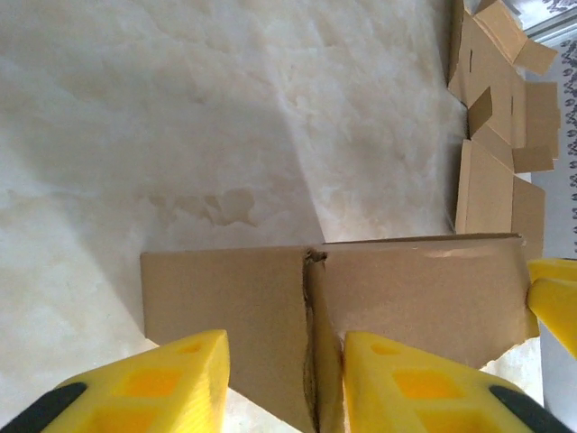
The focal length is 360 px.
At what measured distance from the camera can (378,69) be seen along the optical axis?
37.1 centimetres

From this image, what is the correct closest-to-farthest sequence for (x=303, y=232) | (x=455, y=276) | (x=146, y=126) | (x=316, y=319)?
(x=316, y=319), (x=455, y=276), (x=146, y=126), (x=303, y=232)

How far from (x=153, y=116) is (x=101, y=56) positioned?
0.044 metres

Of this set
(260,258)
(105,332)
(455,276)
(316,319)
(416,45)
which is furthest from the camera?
(416,45)

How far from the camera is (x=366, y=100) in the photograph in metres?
0.355

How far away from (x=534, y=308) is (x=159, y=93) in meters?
0.246

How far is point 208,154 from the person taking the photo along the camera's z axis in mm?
245

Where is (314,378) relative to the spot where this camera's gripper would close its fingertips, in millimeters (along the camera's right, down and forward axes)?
(8, 9, 3)

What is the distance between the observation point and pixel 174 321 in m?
0.178

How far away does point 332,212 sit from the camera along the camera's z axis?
31.3cm

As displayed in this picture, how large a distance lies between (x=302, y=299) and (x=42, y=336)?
6.08 inches

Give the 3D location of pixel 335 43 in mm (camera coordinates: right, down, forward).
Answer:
(51, -166, 334)

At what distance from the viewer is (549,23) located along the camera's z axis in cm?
66.9

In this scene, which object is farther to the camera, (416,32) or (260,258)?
(416,32)

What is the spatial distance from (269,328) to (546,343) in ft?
2.389

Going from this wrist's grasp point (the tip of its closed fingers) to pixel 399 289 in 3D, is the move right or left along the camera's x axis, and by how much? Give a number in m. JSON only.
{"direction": "right", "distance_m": 0.039}

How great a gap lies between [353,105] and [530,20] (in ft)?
1.928

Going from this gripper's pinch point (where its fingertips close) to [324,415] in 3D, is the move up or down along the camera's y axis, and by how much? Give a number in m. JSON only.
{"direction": "down", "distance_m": 0.018}

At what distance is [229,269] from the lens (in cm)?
13.8

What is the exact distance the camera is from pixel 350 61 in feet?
1.133

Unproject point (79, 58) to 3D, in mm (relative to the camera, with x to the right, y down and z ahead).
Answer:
(-116, -92, 201)

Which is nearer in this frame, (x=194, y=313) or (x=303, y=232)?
(x=194, y=313)

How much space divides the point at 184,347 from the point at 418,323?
0.084m

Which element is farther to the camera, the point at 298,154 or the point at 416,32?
the point at 416,32

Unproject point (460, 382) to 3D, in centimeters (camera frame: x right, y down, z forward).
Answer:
(3.3, 3.0, 6.5)

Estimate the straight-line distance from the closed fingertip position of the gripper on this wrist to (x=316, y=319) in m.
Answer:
0.012

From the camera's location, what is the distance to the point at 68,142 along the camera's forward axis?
19.4cm
